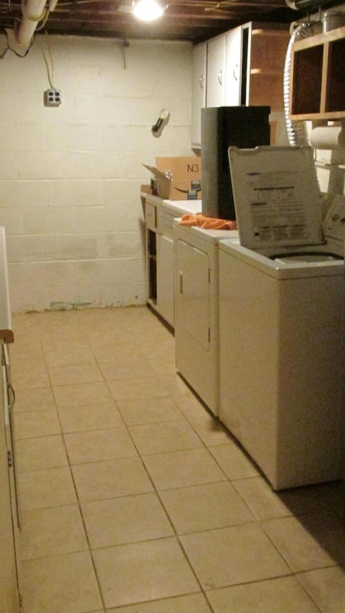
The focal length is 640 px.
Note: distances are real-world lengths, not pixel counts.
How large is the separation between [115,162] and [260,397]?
117 inches

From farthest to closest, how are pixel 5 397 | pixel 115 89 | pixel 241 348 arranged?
pixel 115 89, pixel 241 348, pixel 5 397

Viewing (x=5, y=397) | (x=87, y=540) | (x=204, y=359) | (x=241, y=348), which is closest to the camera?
(x=5, y=397)

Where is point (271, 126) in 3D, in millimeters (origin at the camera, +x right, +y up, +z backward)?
(656, 1196, -4162)

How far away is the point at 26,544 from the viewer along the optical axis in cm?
234

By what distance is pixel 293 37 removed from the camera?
10.9ft

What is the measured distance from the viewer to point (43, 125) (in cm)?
483

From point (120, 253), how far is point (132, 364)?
1429 mm

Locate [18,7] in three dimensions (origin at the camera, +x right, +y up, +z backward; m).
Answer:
(-0.96, 1.87, -3.88)

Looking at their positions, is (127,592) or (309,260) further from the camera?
(309,260)

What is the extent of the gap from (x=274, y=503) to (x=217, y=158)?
180cm

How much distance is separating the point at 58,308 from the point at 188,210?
65.7 inches

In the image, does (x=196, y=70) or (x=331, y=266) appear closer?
(x=331, y=266)

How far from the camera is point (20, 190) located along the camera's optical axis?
193 inches

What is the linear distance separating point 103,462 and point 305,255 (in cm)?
130

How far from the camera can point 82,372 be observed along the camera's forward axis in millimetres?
3974

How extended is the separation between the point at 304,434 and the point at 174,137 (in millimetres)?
3257

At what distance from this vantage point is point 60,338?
4.58 metres

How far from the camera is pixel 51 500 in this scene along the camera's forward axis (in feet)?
8.57

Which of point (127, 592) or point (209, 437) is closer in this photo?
point (127, 592)

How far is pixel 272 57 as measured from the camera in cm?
390

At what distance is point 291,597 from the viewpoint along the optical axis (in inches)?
81.4

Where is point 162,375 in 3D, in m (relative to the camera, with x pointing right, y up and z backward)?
(-0.06, -0.42, -3.91)
